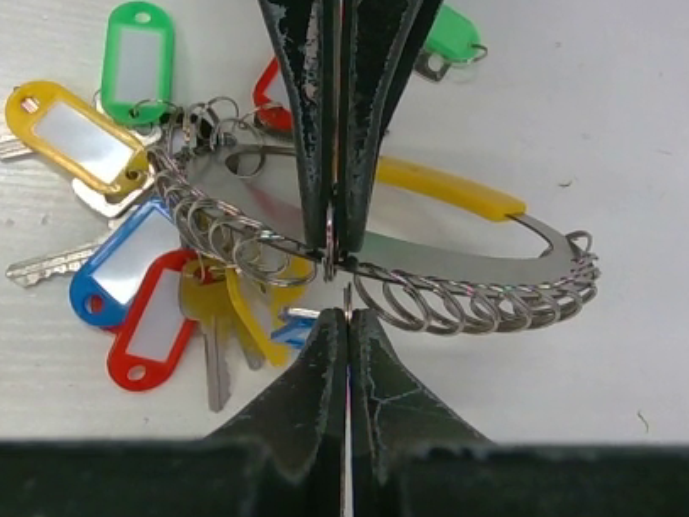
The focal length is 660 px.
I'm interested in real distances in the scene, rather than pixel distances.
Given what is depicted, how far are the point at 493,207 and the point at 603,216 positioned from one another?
0.089 metres

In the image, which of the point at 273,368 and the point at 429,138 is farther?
the point at 429,138

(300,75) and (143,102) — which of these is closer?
(300,75)

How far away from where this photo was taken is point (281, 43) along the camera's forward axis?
0.127m

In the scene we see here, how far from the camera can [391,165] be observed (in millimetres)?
244

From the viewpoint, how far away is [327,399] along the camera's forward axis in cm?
9.2

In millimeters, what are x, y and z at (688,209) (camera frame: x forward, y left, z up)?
(298, -158, 23)

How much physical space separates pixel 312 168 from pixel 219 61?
118mm

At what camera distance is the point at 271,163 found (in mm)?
238

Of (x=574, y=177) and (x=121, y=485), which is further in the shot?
(x=574, y=177)

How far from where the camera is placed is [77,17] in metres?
0.227

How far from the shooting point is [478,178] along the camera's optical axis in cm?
26.6

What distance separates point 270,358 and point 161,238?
0.053m

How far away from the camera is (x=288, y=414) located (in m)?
0.087

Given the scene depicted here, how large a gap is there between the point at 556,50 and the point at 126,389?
0.735ft

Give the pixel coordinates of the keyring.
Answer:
(495, 287)

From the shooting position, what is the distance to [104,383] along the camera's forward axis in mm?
214

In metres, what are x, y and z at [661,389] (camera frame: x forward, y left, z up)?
(0.278, -0.135, -0.056)
